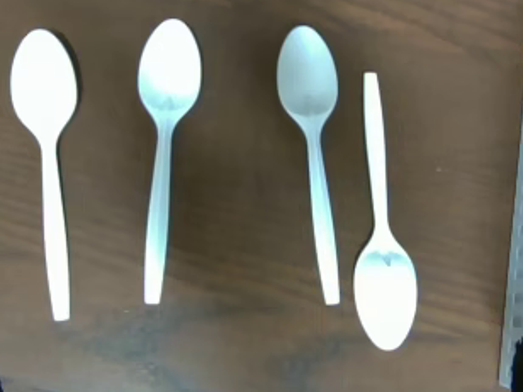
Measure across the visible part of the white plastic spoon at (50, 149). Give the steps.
Real size ≈ 17.1 cm
Endpoints: (37, 29), (69, 318)
Size in pixels = sqrt((69 - 37)^2 + (318 - 29)^2) = 291 px
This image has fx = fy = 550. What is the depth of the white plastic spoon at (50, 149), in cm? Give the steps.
Depth = focal length * real size / size in pixels = 550 * 17.1 / 291 = 32.3 cm
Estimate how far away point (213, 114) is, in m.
0.337
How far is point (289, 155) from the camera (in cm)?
33.5
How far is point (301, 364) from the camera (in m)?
0.306
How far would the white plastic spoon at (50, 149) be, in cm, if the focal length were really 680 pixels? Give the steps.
Depth = focal length * real size / size in pixels = 680 * 17.1 / 291 = 40.0 cm
